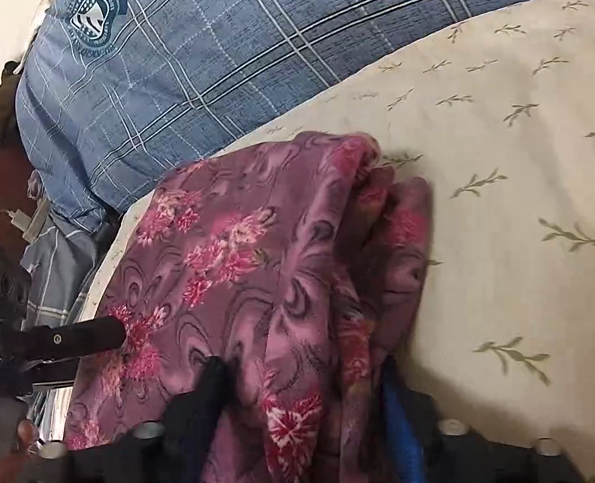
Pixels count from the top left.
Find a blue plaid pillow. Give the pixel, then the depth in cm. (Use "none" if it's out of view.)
(290, 6), 29.1 centimeters
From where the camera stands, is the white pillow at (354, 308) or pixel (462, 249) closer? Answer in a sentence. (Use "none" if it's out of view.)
none
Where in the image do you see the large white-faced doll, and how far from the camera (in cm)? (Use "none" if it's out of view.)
none
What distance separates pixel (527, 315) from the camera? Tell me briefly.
Roughly 9.6 centimeters.
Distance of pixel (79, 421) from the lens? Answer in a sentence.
I'd say 16.8 centimeters.
